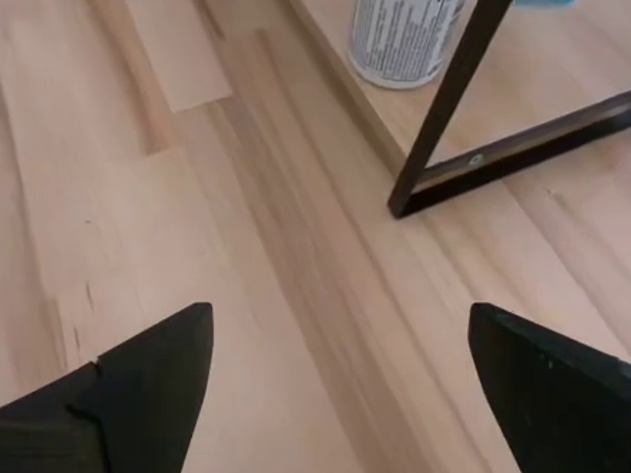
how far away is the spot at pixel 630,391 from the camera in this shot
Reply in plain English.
2.6 inches.
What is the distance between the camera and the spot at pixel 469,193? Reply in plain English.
That's 10.6 inches.
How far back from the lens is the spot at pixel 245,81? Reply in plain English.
It's 11.8 inches away.
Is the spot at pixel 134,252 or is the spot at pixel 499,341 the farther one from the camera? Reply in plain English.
The spot at pixel 134,252.
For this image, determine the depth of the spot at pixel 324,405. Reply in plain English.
About 8.3 inches from the camera.
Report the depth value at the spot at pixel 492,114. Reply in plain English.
The depth is 9.3 inches.
